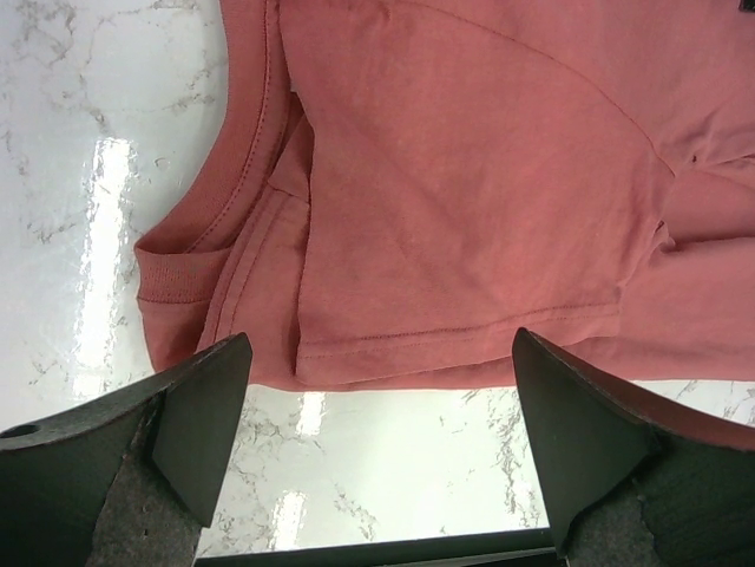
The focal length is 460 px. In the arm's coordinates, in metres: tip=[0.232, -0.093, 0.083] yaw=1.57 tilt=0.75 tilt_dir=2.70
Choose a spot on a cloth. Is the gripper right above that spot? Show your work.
Cloth: pixel (478, 170)
Going straight down, the gripper lands at: (326, 296)
Gap right in the image ~ 0.079 m
Gap up in the image ~ 0.056 m
Image right, in the arm's axes = (cos(yaw), sin(yaw)) = (cos(1.57), sin(1.57)) = (0.001, 1.000)
Image up, in the arm's axes = (-sin(yaw), cos(yaw)) = (-1.000, 0.001)
Move = gap right * image right + gap up * image up = 0.079 * (0.001, 1.000) + 0.056 * (-1.000, 0.001) = (-0.056, 0.079) m
Goal = tip + move = (0.232, -0.093) + (-0.056, 0.079) = (0.176, -0.014) m
Length of the move = sqrt((-0.056)**2 + 0.079**2) = 0.097 m
Lined up (within 0.02 m)? 0.097 >= 0.02, so no
